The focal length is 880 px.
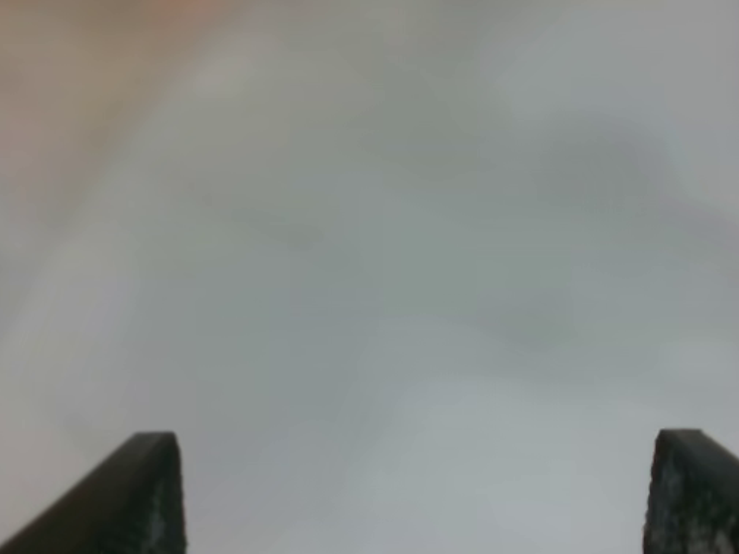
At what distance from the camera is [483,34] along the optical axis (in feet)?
0.691

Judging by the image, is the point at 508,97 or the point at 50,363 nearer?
the point at 508,97

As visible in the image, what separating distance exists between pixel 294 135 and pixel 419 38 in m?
0.042

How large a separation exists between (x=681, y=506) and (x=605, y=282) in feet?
0.338

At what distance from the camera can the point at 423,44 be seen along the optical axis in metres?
0.217

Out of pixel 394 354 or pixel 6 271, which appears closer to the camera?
pixel 394 354

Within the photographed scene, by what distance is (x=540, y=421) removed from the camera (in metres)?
0.212

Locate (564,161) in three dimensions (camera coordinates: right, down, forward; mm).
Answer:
(46, -27, 206)

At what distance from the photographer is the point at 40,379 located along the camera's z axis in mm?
272

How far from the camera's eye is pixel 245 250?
242mm

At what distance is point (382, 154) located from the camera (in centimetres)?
22.3

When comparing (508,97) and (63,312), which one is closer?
(508,97)

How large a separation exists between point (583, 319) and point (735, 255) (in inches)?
1.41

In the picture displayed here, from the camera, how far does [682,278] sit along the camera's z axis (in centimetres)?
19.8

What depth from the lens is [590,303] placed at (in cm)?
20.6

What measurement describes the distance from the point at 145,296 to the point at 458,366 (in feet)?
0.314

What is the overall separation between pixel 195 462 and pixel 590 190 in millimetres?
133

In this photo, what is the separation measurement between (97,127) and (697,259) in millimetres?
168

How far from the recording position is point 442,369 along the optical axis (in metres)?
0.221

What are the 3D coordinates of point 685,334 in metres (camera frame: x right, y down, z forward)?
(0.071, 0.013, 0.198)

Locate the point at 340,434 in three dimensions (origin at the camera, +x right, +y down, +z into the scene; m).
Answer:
(-0.008, 0.042, 0.233)
